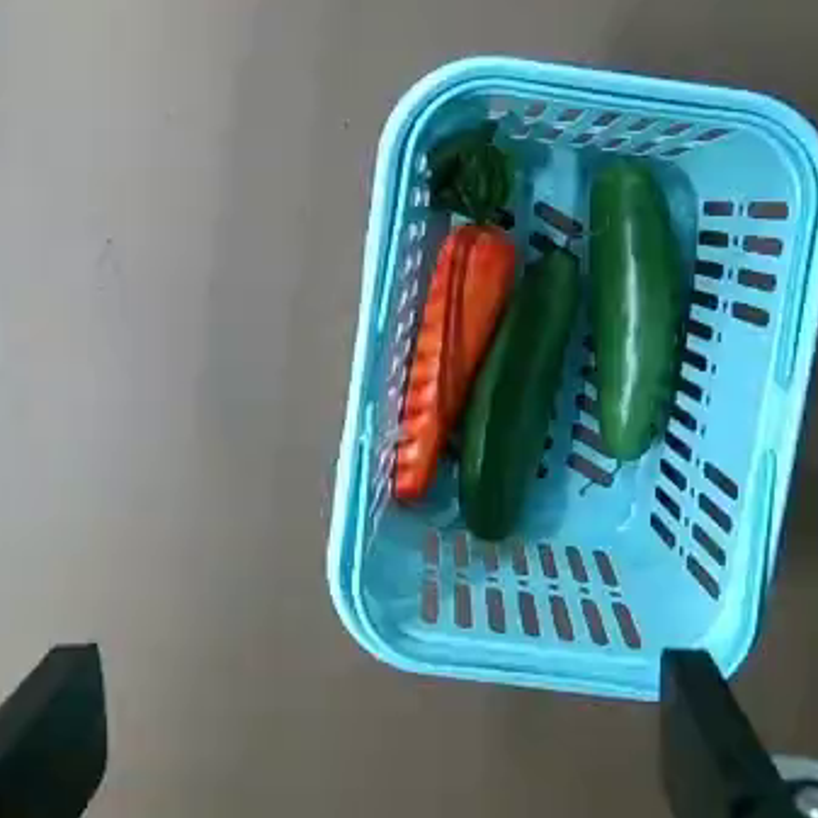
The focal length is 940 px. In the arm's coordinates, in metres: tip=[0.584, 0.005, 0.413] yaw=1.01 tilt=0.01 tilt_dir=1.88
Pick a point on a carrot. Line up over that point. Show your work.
Carrot: pixel (472, 280)
Spot straight below the gripper: (422, 352)
Offset right in the image ≈ 0.027 m
Offset up in the image ≈ 0.042 m
Image right, in the arm's axes = (cos(yaw), sin(yaw)) = (cos(1.01), sin(1.01)) = (0.532, 0.847)
Image up, in the arm's axes = (-sin(yaw), cos(yaw)) = (-0.847, 0.532)
Move = offset right * image right + offset up * image up = 0.027 * (0.532, 0.847) + 0.042 * (-0.847, 0.532) = (-0.021, 0.045) m
Goal = tip + move = (0.584, 0.005) + (-0.021, 0.045) = (0.563, 0.050) m
Length of the move = sqrt((-0.021)^2 + 0.045^2) = 0.050 m
Lined up already (within 0.02 m)? 0.050 >= 0.02, so no
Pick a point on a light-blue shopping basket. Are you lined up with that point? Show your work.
Light-blue shopping basket: pixel (627, 564)
Spot straight below the gripper: (422, 352)
Offset right in the image ≈ 0.116 m
Offset up in the image ≈ -0.122 m
Image right, in the arm's axes = (cos(yaw), sin(yaw)) = (cos(1.01), sin(1.01)) = (0.532, 0.847)
Image up, in the arm's axes = (-sin(yaw), cos(yaw)) = (-0.847, 0.532)
Move = offset right * image right + offset up * image up = 0.116 * (0.532, 0.847) + (-0.122) * (-0.847, 0.532) = (0.165, 0.033) m
Goal = tip + move = (0.584, 0.005) + (0.165, 0.033) = (0.749, 0.038) m
Length of the move = sqrt(0.165^2 + 0.033^2) = 0.168 m
Lined up (within 0.02 m)? 0.168 >= 0.02, so no
